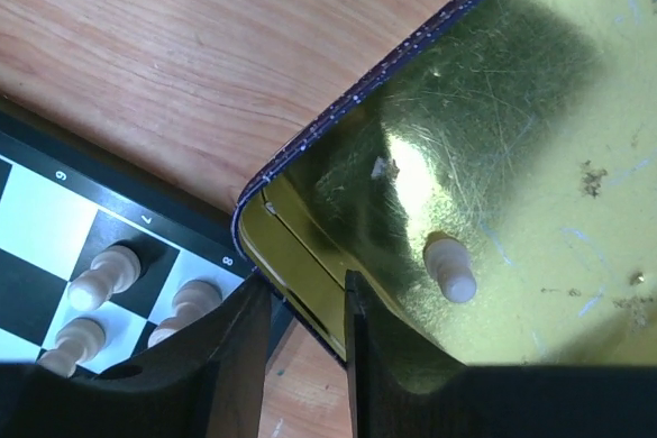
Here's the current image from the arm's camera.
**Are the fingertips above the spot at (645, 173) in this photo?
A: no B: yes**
A

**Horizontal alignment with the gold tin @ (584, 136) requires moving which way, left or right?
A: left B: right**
B

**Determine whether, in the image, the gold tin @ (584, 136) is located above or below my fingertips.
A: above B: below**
A

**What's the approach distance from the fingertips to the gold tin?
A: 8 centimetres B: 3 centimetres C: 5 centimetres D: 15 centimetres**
C

